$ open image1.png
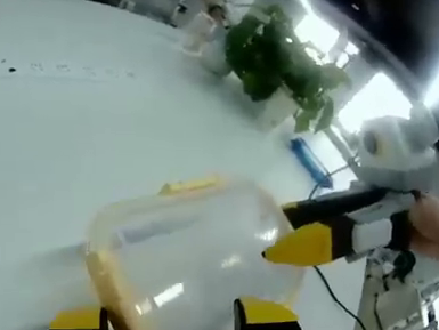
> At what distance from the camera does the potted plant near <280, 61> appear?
Roughly 52.5cm from the viewpoint.
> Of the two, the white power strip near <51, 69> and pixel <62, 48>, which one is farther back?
Probably pixel <62, 48>.
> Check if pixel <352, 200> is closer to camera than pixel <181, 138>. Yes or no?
Yes.
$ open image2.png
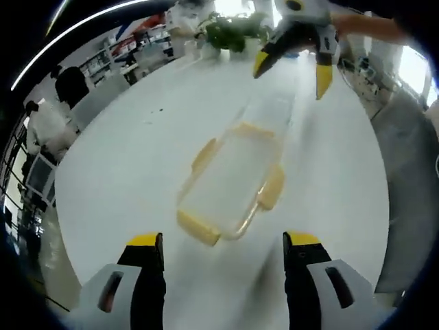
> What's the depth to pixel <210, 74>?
Depth: 49.2cm.
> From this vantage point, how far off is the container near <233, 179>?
It's roughly 20.8cm from the lens.
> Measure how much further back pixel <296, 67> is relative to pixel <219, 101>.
13.0cm.
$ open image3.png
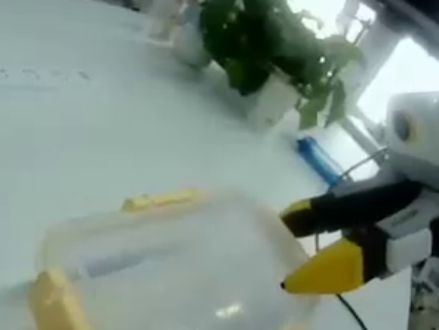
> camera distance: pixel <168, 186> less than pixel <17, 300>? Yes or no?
No.
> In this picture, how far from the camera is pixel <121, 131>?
34.0cm or so.
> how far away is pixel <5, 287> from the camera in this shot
It's 14.1cm away.
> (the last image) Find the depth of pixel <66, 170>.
The camera is 24.5cm from pixel <66, 170>.
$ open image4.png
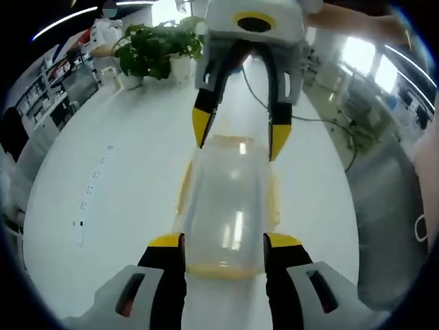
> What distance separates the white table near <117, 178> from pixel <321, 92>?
360.2cm or so.
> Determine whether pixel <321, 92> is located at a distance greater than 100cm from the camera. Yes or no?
Yes.
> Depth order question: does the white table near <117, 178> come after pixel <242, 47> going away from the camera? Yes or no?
Yes.
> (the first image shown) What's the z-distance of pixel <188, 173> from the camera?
I'd say 30.0cm.
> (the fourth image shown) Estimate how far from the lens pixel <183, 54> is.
It's roughly 39.7cm from the lens.
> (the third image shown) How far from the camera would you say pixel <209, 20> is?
Approximately 59.7cm.
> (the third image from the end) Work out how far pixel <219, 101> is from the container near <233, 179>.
Around 22.8cm, point to point.
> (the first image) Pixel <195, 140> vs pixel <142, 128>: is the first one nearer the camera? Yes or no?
No.
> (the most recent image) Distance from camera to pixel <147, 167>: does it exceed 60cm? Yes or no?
No.
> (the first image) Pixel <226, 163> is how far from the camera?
About 37.8cm from the camera.
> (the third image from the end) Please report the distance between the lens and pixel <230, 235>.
16.4cm from the camera.
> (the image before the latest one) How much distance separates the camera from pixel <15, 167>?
Close to 21.1cm.
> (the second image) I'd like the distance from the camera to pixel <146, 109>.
40.1cm or so.
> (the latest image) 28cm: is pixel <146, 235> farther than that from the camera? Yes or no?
No.
